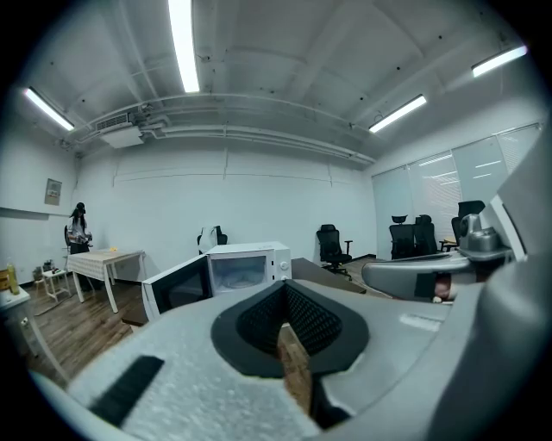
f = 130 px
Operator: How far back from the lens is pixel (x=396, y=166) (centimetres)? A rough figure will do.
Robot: approximately 250cm
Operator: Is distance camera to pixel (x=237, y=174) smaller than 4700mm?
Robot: yes
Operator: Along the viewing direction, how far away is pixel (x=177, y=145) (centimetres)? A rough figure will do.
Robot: approximately 207cm
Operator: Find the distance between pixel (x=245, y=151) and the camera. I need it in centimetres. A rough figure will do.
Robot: approximately 251cm
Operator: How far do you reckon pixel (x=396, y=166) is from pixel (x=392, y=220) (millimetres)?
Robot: approximately 1387mm
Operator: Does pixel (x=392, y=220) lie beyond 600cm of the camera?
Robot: no
